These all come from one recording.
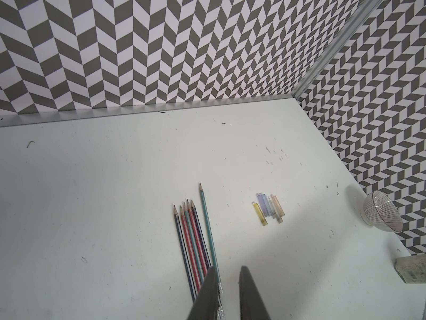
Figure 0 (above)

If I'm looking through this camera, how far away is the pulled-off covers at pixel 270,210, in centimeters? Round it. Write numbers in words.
Forty centimetres
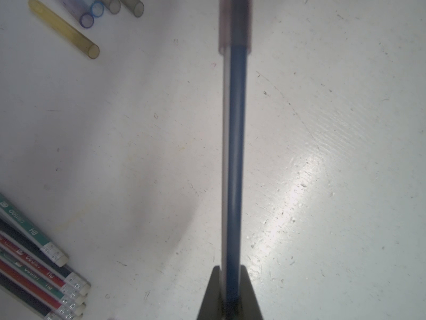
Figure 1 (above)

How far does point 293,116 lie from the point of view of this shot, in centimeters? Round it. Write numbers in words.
Fifteen centimetres
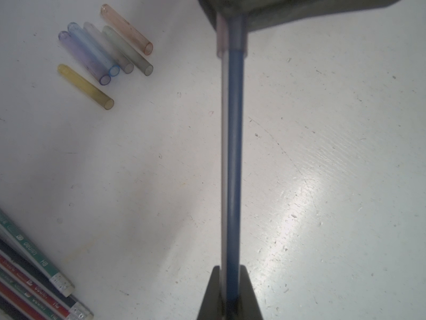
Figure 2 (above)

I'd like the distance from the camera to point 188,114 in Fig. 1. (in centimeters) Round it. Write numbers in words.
Fifteen centimetres
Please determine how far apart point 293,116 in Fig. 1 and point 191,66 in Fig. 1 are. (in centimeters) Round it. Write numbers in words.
Nine centimetres
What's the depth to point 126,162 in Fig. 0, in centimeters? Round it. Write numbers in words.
Thirty-three centimetres
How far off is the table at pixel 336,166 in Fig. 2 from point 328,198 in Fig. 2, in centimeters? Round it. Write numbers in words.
Three centimetres
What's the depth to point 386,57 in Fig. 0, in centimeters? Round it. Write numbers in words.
Fifty-three centimetres
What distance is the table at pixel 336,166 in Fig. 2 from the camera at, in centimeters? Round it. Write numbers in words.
Seventeen centimetres
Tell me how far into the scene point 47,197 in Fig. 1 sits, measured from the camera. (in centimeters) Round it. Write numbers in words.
Fifteen centimetres
